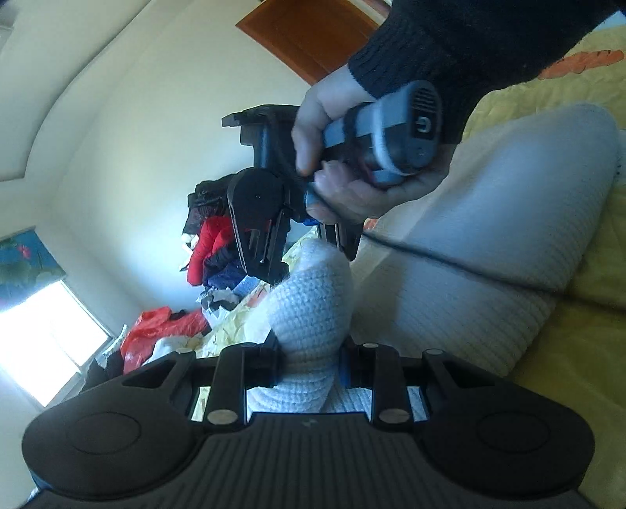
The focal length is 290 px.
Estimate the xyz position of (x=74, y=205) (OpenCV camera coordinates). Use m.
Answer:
(-2.459, -0.569, 2.308)

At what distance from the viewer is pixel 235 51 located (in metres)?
1.96

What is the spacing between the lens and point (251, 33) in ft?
6.27

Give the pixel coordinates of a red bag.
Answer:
(156, 329)

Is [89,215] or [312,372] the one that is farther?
[89,215]

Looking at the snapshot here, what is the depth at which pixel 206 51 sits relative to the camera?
194.1cm

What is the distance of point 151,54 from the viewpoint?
6.214 feet

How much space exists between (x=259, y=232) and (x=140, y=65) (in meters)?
2.88

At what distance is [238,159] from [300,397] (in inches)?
94.26

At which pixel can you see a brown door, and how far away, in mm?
(313, 35), 1946 mm

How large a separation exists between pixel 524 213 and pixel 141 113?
111.82 inches

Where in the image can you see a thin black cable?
[469, 269]

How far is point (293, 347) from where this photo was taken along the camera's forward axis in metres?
0.12

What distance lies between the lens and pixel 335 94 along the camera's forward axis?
0.15 metres

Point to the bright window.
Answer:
(42,345)

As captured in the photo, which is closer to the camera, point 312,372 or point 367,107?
point 312,372

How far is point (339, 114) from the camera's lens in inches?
6.38

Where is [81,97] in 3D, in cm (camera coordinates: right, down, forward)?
(-203.2, -146.1, 171.7)

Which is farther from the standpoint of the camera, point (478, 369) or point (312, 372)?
point (312, 372)

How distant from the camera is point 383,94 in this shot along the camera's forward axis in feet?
0.44

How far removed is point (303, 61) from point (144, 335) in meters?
2.27
